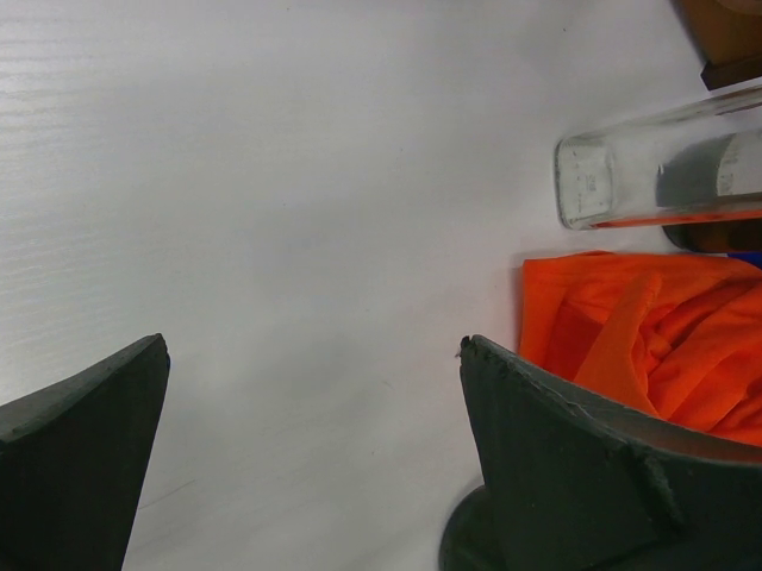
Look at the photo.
To move the bottle at pixel (714, 161) toward the middle of the image, do I slide it right or left?

Left

If one arm comes in from the left edge of the photo and another from the right, which arm is nearer to the bottle at pixel (714, 161), right or left?

Right

